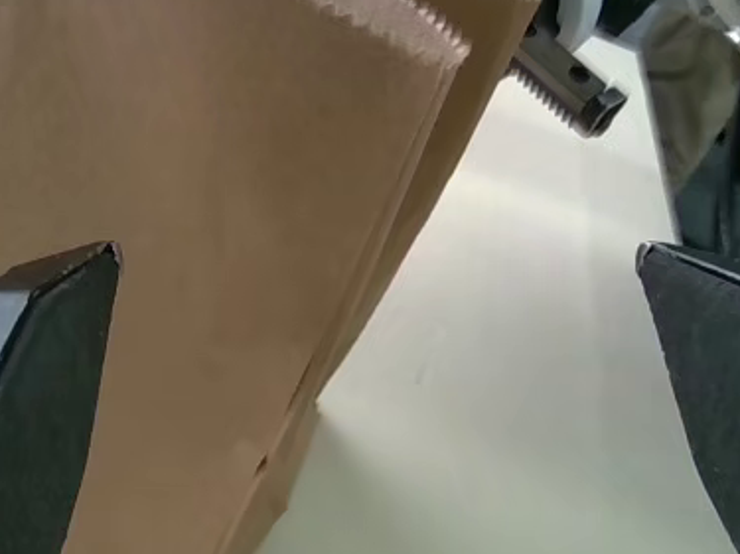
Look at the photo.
<question>I'm trying to figure out how much farther back the surface at x=316, y=521 is than the bag near x=85, y=150. Any idea? Use a full sentence.</question>
<answer>Compared with the bag near x=85, y=150, the surface at x=316, y=521 is farther from the lens by 90 millimeters.</answer>
<question>Say how far the bag near x=85, y=150 is from the surface at x=170, y=93. Use a full sentence.</question>
<answer>Between the bag near x=85, y=150 and the surface at x=170, y=93, the distance is 19 millimeters.</answer>
<question>Give the 3D distance separating the surface at x=488, y=533 and the surface at x=496, y=533. Use a full sentence.</question>
<answer>From the surface at x=488, y=533 to the surface at x=496, y=533 it is 3 millimeters.</answer>
<question>Give me the range from the camera to the surface at x=488, y=533. Tell me briefly.</question>
<answer>The surface at x=488, y=533 sits 233 millimeters from the camera.</answer>
<question>From this vantage point, how far off is the surface at x=233, y=525? Use a full sentence.</question>
<answer>As far as I can tell, the surface at x=233, y=525 is 150 millimeters from the camera.</answer>
<question>Determine the distance from the surface at x=235, y=273 to the surface at x=233, y=525. Use a full sentence.</question>
<answer>The segment joining the surface at x=235, y=273 and the surface at x=233, y=525 has a length of 53 millimeters.</answer>
<question>Which sits further from the lens, the surface at x=667, y=215 or the surface at x=235, y=273? Use a full sentence.</question>
<answer>Between the surface at x=667, y=215 and the surface at x=235, y=273, the one that lies farther from the camera is the surface at x=667, y=215.</answer>
<question>Estimate the distance from the camera to the surface at x=170, y=93. Tell me briefly.</question>
<answer>The surface at x=170, y=93 sits 118 millimeters from the camera.</answer>
